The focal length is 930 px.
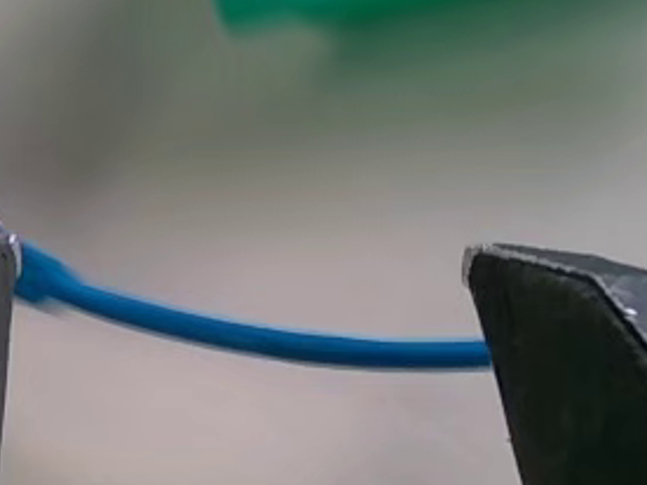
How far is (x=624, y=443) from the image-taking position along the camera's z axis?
76mm

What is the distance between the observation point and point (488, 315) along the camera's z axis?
10.4 centimetres

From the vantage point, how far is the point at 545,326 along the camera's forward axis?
0.089m

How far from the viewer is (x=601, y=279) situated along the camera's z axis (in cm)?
8.3

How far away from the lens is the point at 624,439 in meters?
0.076

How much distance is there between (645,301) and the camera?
0.080m

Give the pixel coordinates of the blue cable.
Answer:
(380, 350)

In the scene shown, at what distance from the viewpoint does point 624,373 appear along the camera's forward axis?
7.6 cm
